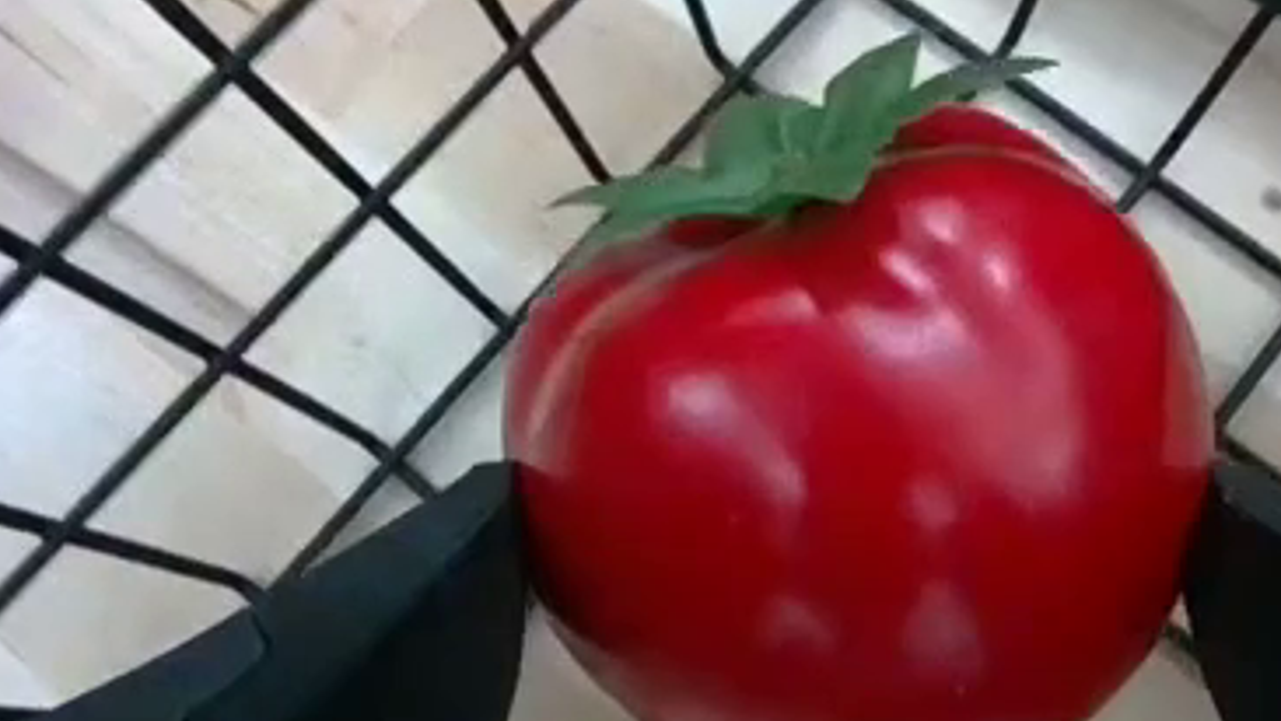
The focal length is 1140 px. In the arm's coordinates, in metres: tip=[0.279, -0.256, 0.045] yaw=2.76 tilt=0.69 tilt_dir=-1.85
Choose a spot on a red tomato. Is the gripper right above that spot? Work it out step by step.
Red tomato: at (862, 432)
Going straight down, the gripper lands at: (884, 525)
Error right in the image ≈ -0.002 m
Error up in the image ≈ 0.003 m
Image right, in the arm's axes = (cos(yaw), sin(yaw)) = (cos(2.76), sin(2.76)) = (-0.928, 0.372)
Image up, in the arm's axes = (-sin(yaw), cos(yaw)) = (-0.372, -0.928)
Move = error right × image right + error up × image up = -0.002 × (-0.928, 0.372) + 0.003 × (-0.372, -0.928) = (0.001, -0.004) m
New position = tip + move = (0.279, -0.256) + (0.001, -0.004) = (0.280, -0.260) m
Distance to move = √(0.001² + (-0.004)²) = 0.004 m
Lined up (within 0.02 m)? 0.004 < 0.02, so yes
